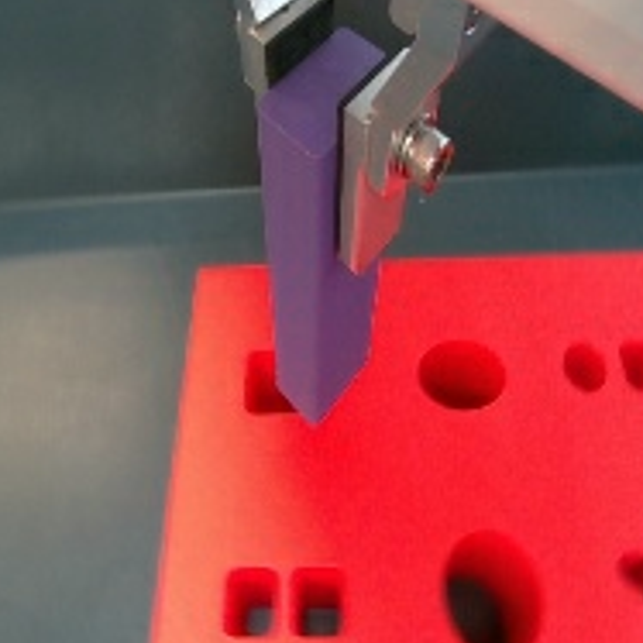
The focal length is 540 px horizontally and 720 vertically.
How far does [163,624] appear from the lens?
194mm

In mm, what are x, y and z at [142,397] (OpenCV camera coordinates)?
(-98, 31, 291)

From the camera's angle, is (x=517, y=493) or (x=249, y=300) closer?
(x=517, y=493)

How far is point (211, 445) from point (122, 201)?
184 millimetres

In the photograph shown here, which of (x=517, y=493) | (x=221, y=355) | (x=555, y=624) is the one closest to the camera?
(x=555, y=624)

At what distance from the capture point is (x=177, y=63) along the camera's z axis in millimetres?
309

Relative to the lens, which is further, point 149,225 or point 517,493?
point 149,225

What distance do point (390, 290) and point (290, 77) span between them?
5.31 inches

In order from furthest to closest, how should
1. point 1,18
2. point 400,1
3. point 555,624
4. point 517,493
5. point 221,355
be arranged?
point 1,18 > point 221,355 > point 517,493 > point 555,624 > point 400,1

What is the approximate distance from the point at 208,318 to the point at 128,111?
0.448 feet

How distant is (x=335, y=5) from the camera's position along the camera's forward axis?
298mm

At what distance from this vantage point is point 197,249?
333 mm

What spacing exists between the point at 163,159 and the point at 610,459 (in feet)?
0.908

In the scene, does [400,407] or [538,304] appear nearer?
[400,407]

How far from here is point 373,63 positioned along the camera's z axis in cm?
13.4

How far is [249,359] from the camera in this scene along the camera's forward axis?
0.242 m

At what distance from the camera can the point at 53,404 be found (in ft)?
0.951

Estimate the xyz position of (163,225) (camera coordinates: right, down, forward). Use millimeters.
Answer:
(-102, -47, 342)

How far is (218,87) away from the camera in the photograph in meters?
0.318

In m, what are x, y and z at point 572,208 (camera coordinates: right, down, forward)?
(0.157, -0.053, 0.340)

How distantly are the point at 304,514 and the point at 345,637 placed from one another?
0.122 ft

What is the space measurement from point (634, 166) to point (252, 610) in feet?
1.031

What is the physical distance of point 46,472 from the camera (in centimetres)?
27.3
